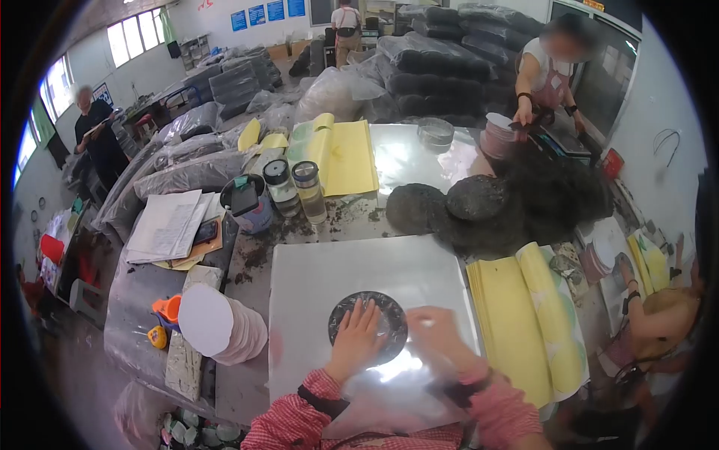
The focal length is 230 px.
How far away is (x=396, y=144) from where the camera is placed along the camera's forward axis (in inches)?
35.52

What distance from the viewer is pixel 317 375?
34.7 centimetres

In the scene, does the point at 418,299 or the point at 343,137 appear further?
the point at 343,137

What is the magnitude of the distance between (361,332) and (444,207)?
0.438 m

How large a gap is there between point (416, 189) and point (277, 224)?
1.525ft

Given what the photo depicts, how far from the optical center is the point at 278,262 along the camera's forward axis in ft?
1.962

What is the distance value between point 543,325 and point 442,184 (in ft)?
1.923

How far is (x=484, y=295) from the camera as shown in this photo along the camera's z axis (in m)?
0.525

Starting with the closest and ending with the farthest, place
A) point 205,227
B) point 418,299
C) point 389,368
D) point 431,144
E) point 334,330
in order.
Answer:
point 334,330 < point 418,299 < point 205,227 < point 389,368 < point 431,144

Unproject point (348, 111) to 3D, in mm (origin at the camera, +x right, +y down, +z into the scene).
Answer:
(-118, -978, 1770)

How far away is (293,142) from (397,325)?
81.7 centimetres

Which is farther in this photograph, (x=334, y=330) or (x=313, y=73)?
(x=313, y=73)

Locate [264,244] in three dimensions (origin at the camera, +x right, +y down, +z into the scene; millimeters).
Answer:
(-299, 53, 653)

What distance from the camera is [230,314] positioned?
1.169ft

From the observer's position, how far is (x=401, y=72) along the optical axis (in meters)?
1.440

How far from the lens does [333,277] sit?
0.589 m

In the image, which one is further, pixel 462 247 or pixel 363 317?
pixel 462 247

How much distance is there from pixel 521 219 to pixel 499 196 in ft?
0.325

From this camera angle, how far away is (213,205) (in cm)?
72.4

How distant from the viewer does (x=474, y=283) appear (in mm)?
552

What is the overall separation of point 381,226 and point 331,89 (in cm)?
148.8

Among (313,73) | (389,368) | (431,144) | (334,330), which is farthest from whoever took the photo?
(313,73)

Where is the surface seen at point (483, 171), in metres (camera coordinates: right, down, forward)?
(0.513, -0.239, 0.865)
